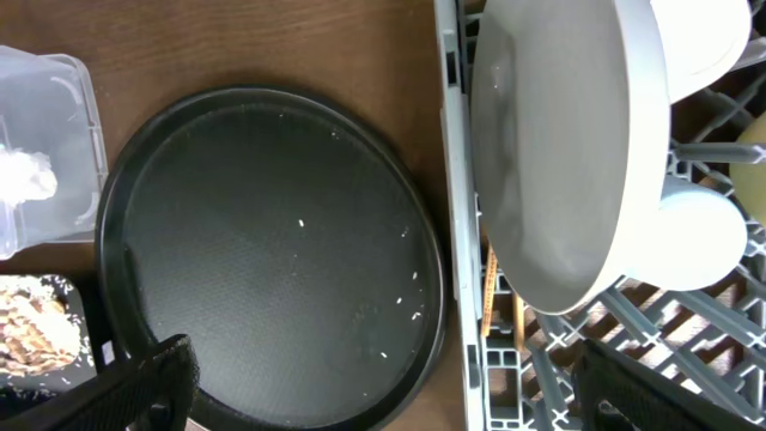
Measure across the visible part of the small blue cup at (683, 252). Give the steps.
True size ≈ 5.5 cm
Edges: (666, 288), (714, 192)
Size in pixels = √((714 - 666)² + (288 - 192)²) = 107 px
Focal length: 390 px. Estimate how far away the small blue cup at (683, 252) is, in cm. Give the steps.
Distance from the camera = focal length · true size / size in pixels = 390 · 5.5 / 107 = 20.0 cm
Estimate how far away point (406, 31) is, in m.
0.323
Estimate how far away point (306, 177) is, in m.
0.358
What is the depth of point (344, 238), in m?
0.360
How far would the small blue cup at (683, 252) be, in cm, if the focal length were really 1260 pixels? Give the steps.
Distance from the camera = focal length · true size / size in pixels = 1260 · 5.5 / 107 = 64.8 cm
